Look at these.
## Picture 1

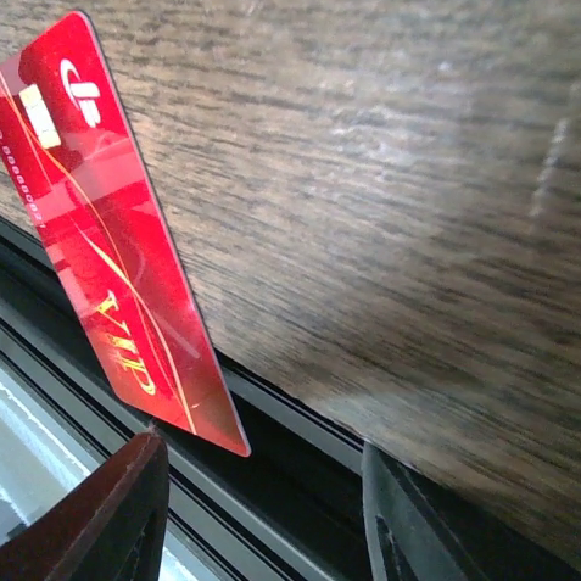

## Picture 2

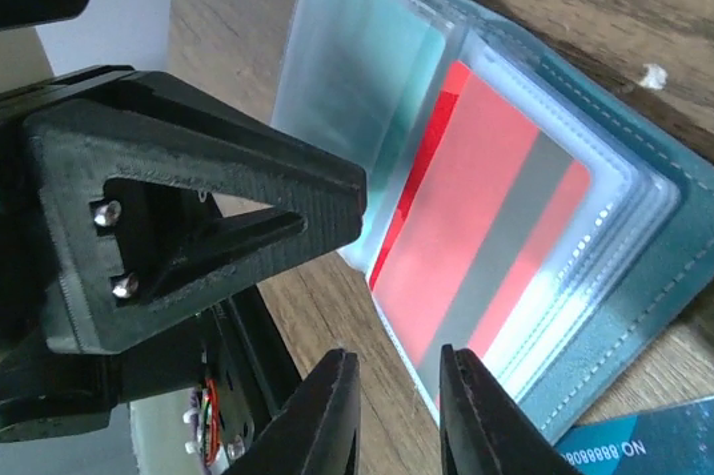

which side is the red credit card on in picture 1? left
